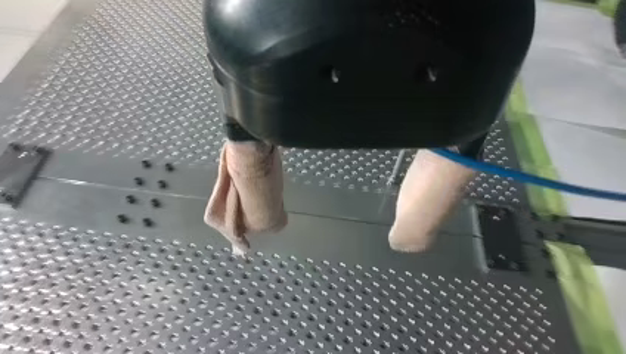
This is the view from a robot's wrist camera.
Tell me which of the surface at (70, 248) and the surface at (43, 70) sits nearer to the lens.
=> the surface at (70, 248)
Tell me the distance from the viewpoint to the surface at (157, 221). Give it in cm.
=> 55.0 centimetres
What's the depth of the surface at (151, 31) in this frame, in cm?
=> 79.4 centimetres
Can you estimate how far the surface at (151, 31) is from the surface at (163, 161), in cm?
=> 31.3 centimetres
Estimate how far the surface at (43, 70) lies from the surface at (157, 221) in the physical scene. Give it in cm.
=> 35.8 centimetres
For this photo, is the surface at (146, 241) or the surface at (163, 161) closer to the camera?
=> the surface at (146, 241)
